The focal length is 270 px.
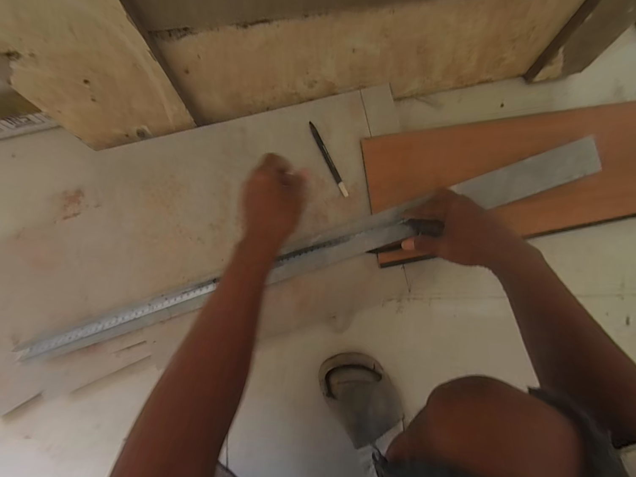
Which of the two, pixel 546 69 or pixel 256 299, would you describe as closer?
pixel 256 299

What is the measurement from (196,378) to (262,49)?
15.22 inches

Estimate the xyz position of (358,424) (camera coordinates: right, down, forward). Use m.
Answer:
(0.065, 0.299, 0.436)

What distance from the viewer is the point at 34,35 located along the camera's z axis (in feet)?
0.883

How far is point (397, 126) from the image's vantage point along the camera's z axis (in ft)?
1.469

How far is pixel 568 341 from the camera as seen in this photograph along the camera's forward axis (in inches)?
10.89

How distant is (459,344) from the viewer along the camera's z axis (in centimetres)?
49.2

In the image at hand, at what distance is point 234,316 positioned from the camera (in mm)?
275

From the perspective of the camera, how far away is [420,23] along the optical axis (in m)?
0.368

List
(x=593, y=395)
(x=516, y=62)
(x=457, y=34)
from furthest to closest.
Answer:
(x=516, y=62), (x=457, y=34), (x=593, y=395)

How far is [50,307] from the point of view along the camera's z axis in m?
0.421

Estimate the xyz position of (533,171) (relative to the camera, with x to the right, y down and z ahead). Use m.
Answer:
(0.358, -0.111, 0.451)

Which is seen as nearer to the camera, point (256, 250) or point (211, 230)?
point (256, 250)

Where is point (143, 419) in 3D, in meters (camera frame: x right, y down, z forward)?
(-0.137, 0.142, 0.214)

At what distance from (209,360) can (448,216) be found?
1.042 ft

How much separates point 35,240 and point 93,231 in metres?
0.088

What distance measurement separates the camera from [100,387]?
1.484 ft

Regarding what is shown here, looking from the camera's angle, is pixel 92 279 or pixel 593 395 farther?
pixel 92 279

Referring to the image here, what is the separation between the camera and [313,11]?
0.324m

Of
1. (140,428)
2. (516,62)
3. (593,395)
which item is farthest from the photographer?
(516,62)

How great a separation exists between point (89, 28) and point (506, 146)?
599 millimetres

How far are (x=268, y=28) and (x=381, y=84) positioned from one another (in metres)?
0.197

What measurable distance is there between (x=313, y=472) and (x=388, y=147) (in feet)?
1.954
